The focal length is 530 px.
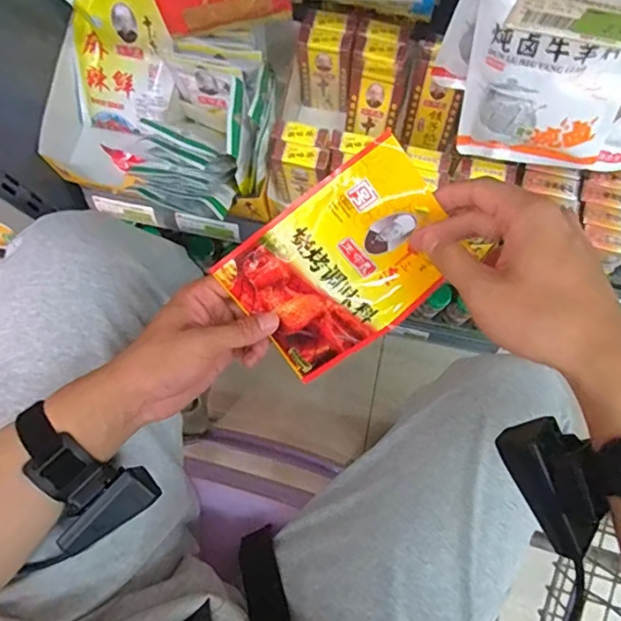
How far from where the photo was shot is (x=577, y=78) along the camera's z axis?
0.400 m

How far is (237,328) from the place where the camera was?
39.8cm

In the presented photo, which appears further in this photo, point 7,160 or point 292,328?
point 7,160

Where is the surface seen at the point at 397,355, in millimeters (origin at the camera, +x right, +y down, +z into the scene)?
(166, 86, 997)

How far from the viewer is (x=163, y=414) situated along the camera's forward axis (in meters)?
0.411

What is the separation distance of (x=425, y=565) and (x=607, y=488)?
7.64 inches

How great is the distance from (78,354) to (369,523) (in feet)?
0.902

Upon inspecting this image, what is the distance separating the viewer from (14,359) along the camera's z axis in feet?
1.378

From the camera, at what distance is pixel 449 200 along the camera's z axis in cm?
34.5

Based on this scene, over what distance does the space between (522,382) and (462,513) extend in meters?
0.127

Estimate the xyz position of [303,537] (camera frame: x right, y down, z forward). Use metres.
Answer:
(-0.006, 0.207, 0.481)

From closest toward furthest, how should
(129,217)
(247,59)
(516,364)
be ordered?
1. (516,364)
2. (247,59)
3. (129,217)

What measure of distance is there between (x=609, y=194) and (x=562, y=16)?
0.285 meters

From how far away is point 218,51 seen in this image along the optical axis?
0.581m

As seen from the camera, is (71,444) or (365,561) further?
(365,561)

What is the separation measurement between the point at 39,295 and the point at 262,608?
353 millimetres

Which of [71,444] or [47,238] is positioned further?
[47,238]

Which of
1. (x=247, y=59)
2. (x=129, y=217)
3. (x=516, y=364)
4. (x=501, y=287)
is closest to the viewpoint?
(x=501, y=287)

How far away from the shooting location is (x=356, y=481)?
1.599 feet

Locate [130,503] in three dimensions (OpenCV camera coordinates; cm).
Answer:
(-13.0, 14.0, 39.0)

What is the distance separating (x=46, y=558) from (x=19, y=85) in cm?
49.6

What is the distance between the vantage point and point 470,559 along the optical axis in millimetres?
408

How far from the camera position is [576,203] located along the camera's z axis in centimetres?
54.8
